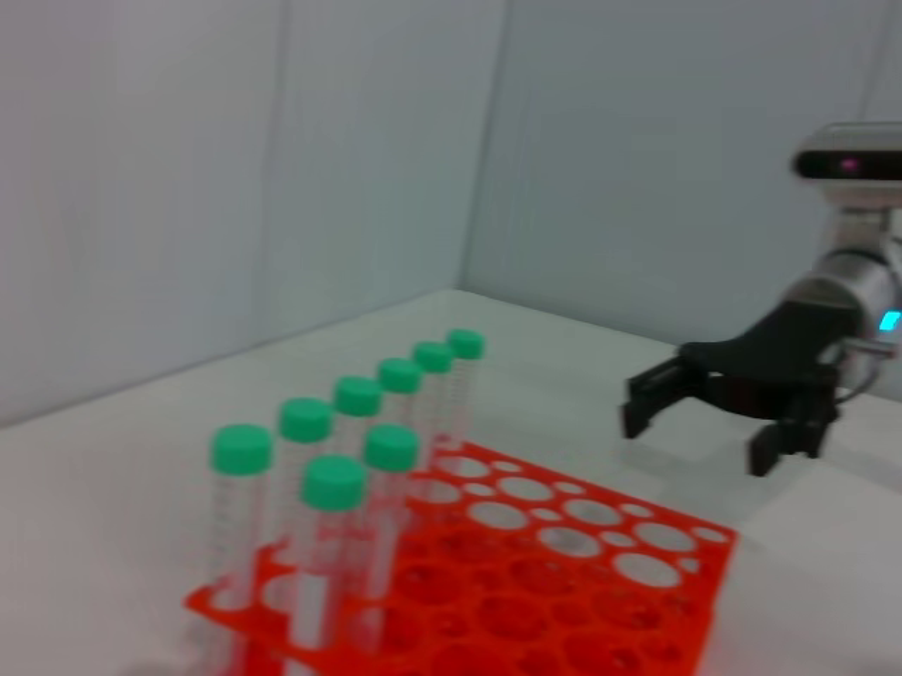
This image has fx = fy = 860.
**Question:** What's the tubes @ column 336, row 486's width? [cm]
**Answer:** 1.9 cm

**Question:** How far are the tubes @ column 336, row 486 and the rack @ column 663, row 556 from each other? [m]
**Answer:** 0.188 m

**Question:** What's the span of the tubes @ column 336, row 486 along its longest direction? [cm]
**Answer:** 7.0 cm

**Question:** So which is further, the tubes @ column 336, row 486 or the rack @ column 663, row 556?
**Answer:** The rack

